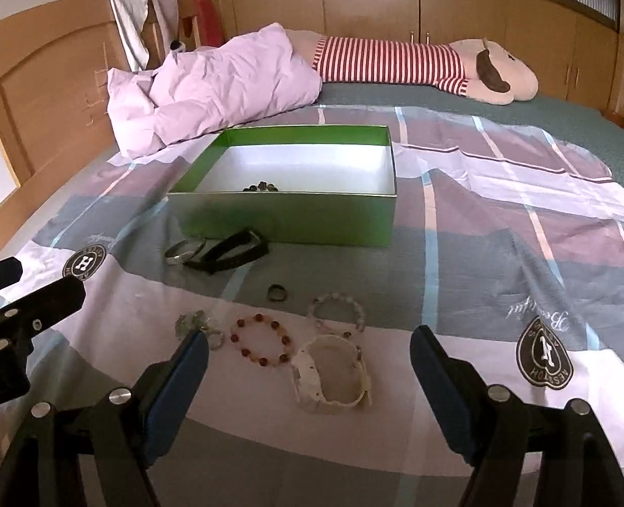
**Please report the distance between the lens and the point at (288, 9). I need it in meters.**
0.991 m

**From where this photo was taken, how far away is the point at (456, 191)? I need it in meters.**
0.403 m

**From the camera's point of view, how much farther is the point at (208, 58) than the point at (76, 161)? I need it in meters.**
0.111 m

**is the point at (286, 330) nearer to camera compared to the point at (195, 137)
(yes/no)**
yes

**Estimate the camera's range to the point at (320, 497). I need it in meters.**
0.177 m

